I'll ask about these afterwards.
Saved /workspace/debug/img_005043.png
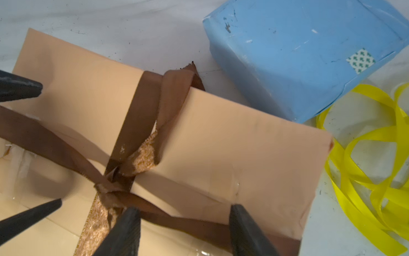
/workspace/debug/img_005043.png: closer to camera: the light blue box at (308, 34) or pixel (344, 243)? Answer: light blue box at (308, 34)
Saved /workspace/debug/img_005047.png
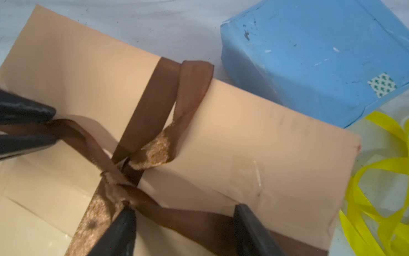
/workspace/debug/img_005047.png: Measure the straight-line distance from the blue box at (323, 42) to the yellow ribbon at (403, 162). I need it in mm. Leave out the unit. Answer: 154
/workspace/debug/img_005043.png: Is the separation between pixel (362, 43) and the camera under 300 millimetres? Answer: yes
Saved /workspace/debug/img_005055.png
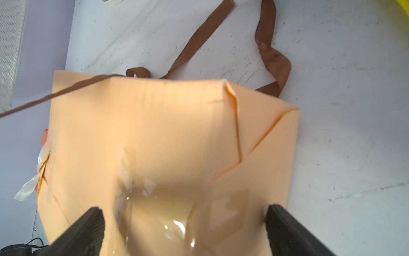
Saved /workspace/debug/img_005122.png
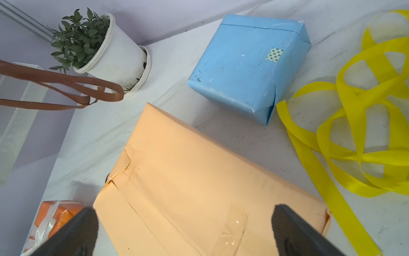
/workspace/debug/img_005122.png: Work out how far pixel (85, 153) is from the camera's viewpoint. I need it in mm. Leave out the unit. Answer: 548
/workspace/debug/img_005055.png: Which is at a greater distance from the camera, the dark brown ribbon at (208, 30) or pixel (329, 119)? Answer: dark brown ribbon at (208, 30)
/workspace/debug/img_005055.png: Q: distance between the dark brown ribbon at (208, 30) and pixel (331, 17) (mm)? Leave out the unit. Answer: 130
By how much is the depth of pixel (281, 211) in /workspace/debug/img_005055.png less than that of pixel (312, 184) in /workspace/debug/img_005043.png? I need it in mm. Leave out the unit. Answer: 22
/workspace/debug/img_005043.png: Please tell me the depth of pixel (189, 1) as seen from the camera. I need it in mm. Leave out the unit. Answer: 272
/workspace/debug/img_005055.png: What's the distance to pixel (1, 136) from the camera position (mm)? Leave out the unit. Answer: 498
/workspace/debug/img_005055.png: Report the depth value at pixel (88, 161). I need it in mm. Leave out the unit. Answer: 129
